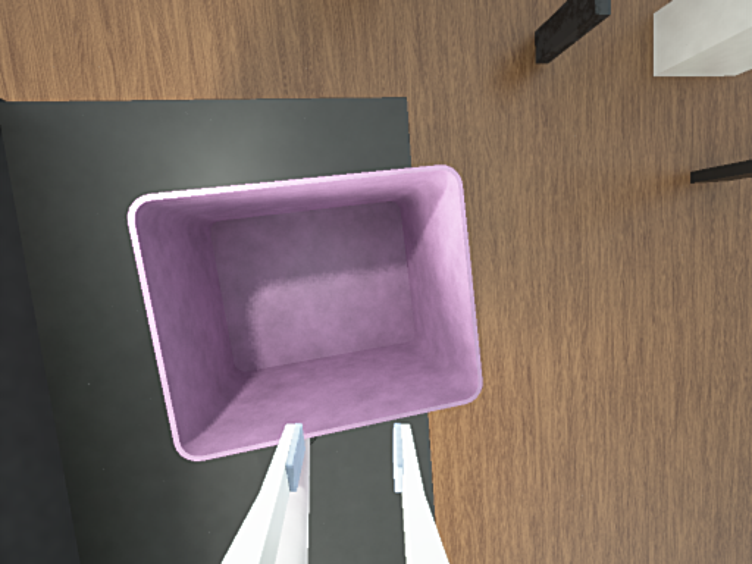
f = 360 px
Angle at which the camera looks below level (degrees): 79
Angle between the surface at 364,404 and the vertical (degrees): 0
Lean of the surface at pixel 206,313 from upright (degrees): 0
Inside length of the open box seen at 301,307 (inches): 14.7
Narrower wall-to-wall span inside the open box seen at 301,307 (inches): 11.8
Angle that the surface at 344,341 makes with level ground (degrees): 0
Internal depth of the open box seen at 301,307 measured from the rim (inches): 11.9
